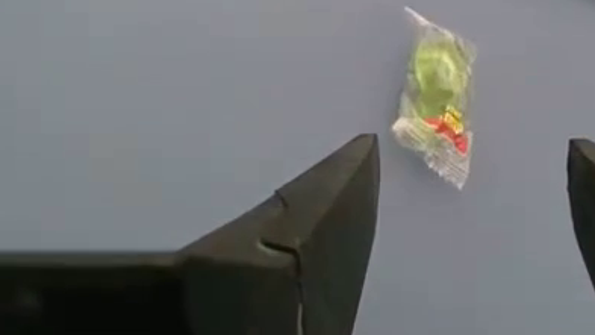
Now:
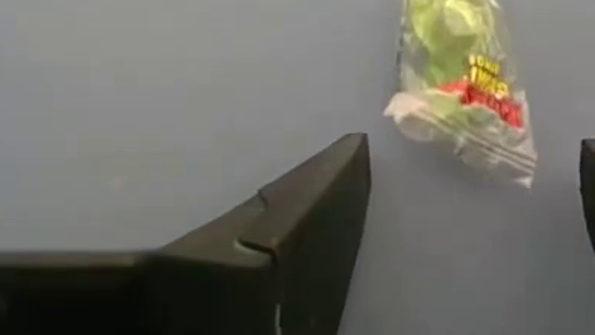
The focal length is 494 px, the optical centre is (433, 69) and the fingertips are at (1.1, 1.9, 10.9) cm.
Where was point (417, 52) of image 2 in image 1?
[414, 89]
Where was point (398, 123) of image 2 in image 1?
[398, 137]
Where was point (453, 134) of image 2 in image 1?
[426, 150]
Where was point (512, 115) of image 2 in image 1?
[461, 145]
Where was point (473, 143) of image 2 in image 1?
[435, 157]
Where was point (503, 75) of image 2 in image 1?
[463, 119]
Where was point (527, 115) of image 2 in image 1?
[470, 146]
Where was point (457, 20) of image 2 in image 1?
[447, 74]
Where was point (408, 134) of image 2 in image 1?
[402, 144]
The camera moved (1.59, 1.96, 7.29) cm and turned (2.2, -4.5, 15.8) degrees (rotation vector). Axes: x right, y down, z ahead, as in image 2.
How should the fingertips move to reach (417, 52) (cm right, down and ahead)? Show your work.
In image 1: (414, 89)
Lens distortion: small
With the camera's turn undone = (414, 89) rotated by (-2.2, 4.5, -15.8) degrees = (461, 107)
Disparity in y = 107 − 52 = 55 px
Pixels from centre = 107 − 69 = 38 px
Depth = (focal length × move down − pixels from centre × move ahead) / disparity = (494 × 1.96 − 38 × 7.29) / 55 = (968.24 − 277.02) / 55 = 691.22 / 55 = 12.6 cm
Right of the camera = (x − centre x) × depth / focal length = (417 − 433) × 12.6 / 494 = -0.4 cm
Down from the camera = (y − centre y) × depth / focal length = (52 − 69) × 12.6 / 494 = -0.4 cm
From the fingertips = (right, down, depth) − fingertips = (-0.4, -0.4, 12.6) − (1.1, 1.9, 10.9) = (-1.5, -2.3, 1.7) cm
Between the fingers? no
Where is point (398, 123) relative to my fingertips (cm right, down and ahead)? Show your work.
In image 1: (398, 137)
Lens distortion: small
With the camera's turn undone = (398, 137) rotated by (-2.2, 4.5, -15.8) degrees = (459, 158)
Disparity in x = 459 − 398 = 61 px
Pixels from centre = 459 − 433 = 26 px
Depth = (focal length × move right − pixels from centre × move ahead) / disparity = (494 × 1.59 − 26 × 7.29) / 61 = (785.46 − 189.54) / 61 = 595.92 / 61 = 9.8 cm
Right of the camera = (x − centre x) × depth / focal length = (398 − 433) × 9.8 / 494 = -0.7 cm
Down from the camera = (y − centre y) × depth / focal length = (123 − 69) × 9.8 / 494 = 1.1 cm
From the fingertips = (right, down, depth) − fingertips = (-0.7, 1.1, 9.8) − (1.1, 1.9, 10.9) = (-1.8, -0.8, -1.1) cm
Between the fingers? maybe
